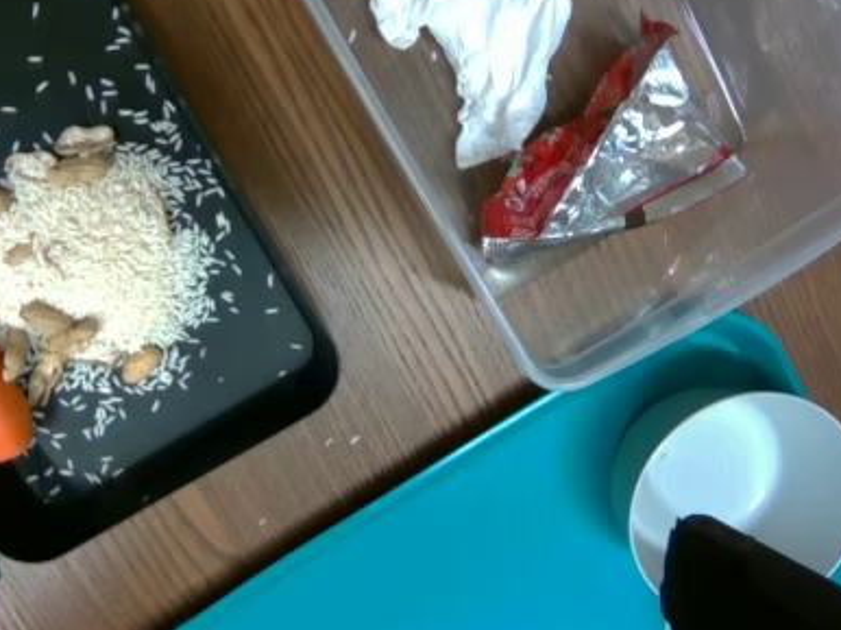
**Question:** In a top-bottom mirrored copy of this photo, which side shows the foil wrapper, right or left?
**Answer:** Right

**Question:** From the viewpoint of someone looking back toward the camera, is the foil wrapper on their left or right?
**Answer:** Left

